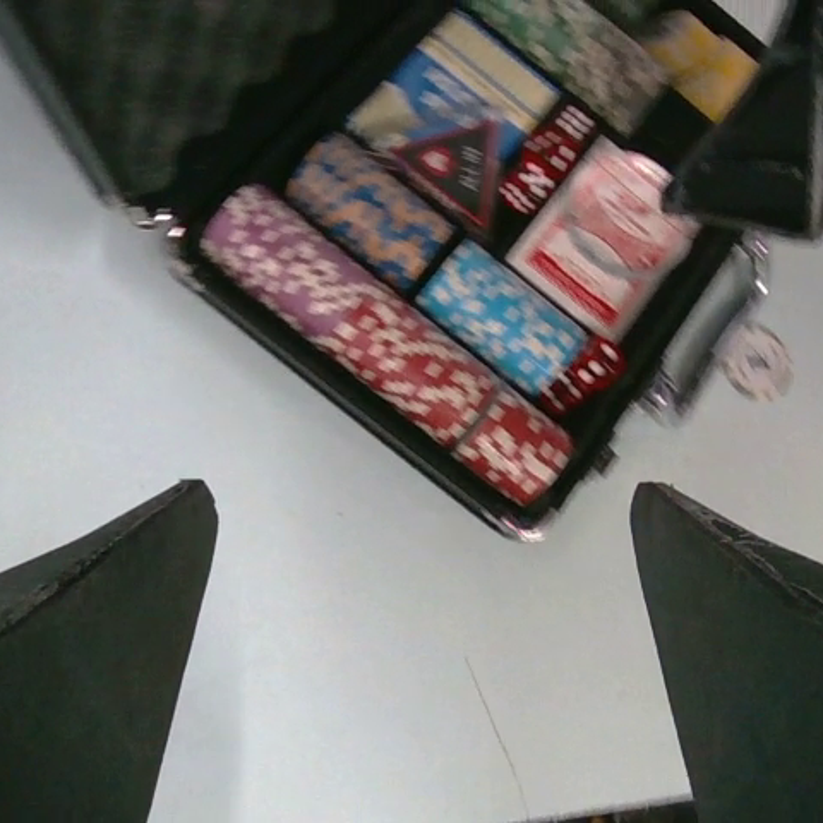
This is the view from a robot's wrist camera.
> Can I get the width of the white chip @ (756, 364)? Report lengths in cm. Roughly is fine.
About 4 cm, judging by the image.
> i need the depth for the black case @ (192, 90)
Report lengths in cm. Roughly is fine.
The black case @ (192, 90) sits about 29 cm away.
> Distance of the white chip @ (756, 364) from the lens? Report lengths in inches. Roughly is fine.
The depth is 16 in.
